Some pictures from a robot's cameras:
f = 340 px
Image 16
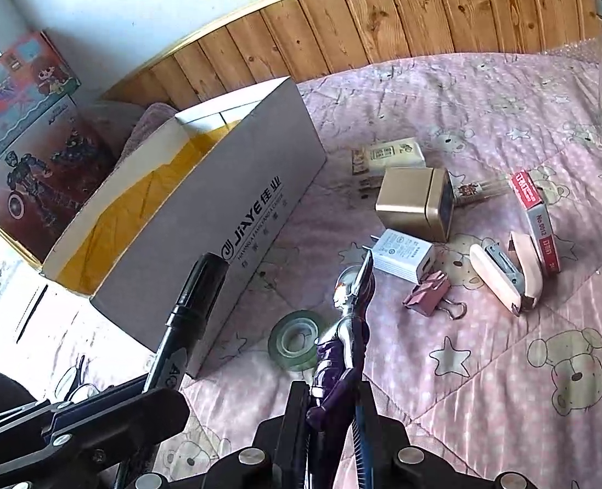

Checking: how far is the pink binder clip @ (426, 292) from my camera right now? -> 22.6 cm or so.
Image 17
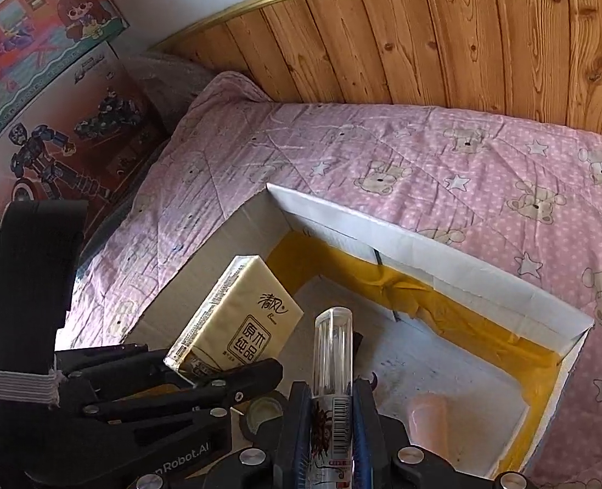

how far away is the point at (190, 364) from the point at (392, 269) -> My estimate is 13.3 cm.
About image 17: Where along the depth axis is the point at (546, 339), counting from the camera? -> 13.5 cm.
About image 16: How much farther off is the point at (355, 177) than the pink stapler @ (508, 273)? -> 13.9 cm.
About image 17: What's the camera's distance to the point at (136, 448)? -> 8.8 cm, roughly.
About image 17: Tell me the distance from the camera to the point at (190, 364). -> Approximately 15.5 cm.
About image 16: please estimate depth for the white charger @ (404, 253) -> Somewhere near 24.6 cm.
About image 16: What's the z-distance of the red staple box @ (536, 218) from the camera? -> I'd say 17.5 cm.
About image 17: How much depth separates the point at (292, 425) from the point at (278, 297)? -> The point at (278, 297) is farther by 10.7 cm.
